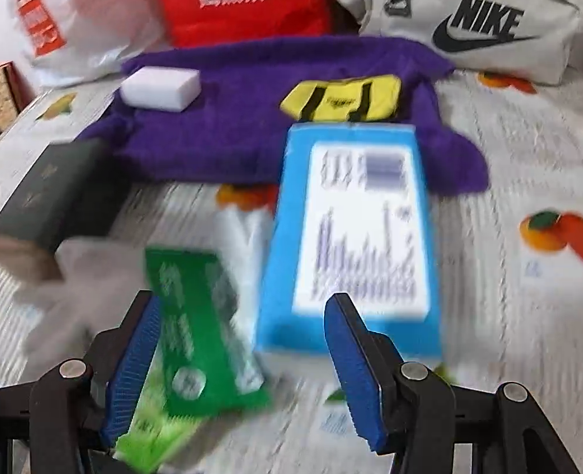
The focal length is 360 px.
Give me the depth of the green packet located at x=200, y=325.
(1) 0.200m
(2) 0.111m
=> (1)
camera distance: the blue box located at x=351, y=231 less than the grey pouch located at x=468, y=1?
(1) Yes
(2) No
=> (1)
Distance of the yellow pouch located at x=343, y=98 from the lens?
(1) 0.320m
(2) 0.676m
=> (1)
